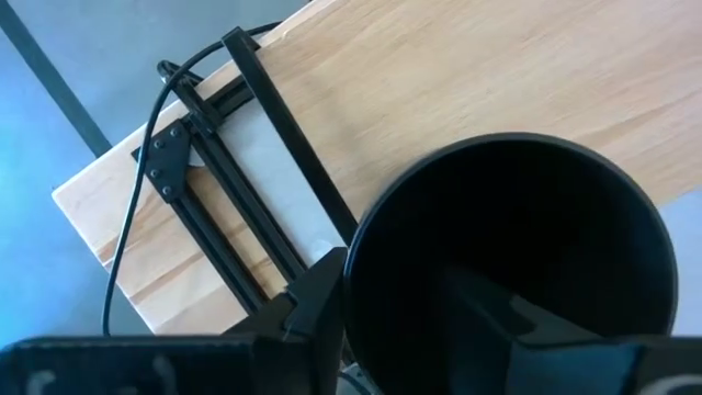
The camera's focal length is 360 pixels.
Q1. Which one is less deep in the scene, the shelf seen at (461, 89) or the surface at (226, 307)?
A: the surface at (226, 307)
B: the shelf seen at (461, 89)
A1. B

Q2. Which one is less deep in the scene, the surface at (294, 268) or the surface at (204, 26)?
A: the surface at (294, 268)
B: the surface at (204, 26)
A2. A

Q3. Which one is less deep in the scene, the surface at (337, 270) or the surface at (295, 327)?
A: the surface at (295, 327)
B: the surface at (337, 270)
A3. A

